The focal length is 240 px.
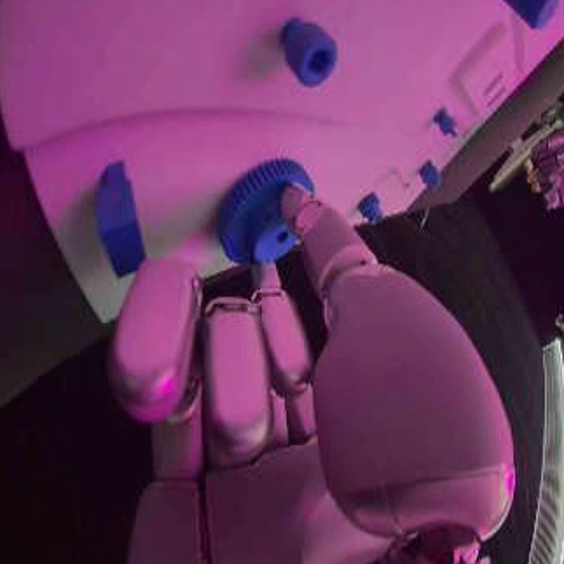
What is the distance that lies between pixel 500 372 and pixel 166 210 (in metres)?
1.52

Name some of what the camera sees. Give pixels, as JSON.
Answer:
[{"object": "blue block", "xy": [116, 220]}]

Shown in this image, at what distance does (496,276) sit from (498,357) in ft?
2.72

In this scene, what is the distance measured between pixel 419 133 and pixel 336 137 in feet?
0.32

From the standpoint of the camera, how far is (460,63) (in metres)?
0.10

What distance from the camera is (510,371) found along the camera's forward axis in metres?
0.94

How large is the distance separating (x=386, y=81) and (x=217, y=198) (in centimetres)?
9.6

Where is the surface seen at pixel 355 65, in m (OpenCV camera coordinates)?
(0.026, -0.072, 0.078)

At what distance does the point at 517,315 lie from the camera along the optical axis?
136.8cm

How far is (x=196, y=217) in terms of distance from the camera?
0.390ft

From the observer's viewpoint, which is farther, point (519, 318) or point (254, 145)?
point (519, 318)

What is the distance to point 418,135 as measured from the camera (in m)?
0.16

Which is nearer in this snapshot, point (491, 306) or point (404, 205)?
point (404, 205)

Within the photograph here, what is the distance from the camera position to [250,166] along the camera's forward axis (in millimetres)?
113

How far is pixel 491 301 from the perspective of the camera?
1162mm

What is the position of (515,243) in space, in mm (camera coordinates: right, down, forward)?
(2452, -397, 1672)

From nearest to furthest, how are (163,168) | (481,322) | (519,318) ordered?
(163,168)
(481,322)
(519,318)

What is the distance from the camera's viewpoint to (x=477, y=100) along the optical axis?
135 millimetres
